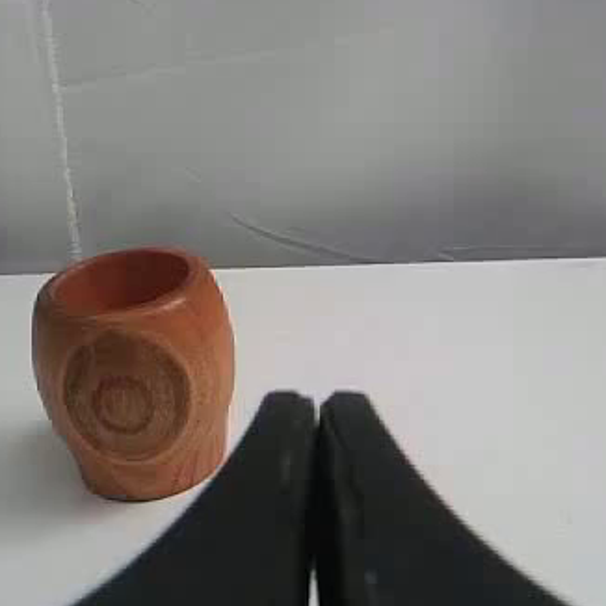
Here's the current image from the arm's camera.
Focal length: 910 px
Looking at the picture, what's the actual width of the mortar? A rough figure will do. Answer in a sentence.
From the image, the width of the mortar is estimated at 4 inches.

Which has the larger depth value, the mortar or the pale curtain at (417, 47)? Answer in a sentence.
Between the pale curtain and the mortar, the one that lies farther from the camera is the pale curtain.

